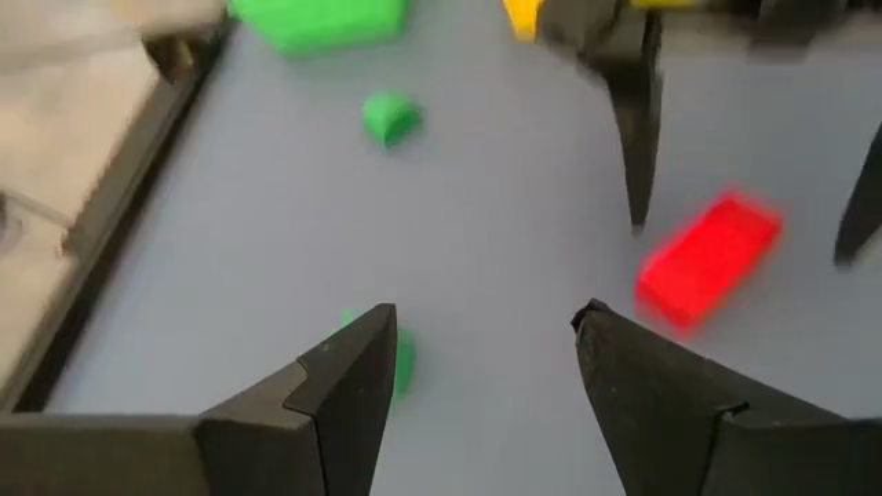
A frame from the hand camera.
<question>Which side of the red block at pixel 693,270 is the midpoint between the red block at pixel 693,270 and the green block at pixel 305,26, right or left?</question>
<answer>left</answer>
<question>Along the camera's left-right direction, which way would the small green cube at pixel 393,115 have to move to get closer to the red block at pixel 693,270: left or right?</question>
<answer>right</answer>
<question>Suppose a leash fixed at the camera lets a toy go as far as the red block at pixel 693,270 at most. Could the toy get to the small green cube at pixel 393,115?</question>
<answer>no</answer>
<question>If the green block at pixel 305,26 were pushed a little toward the left edge of the frame, would it get farther from the centre?</question>
<answer>yes</answer>
<question>Picture a shutter sliding up over the image from the bottom. Which gets covered first: the red block at pixel 693,270 or the small green cube at pixel 393,115?</question>
<answer>the red block</answer>
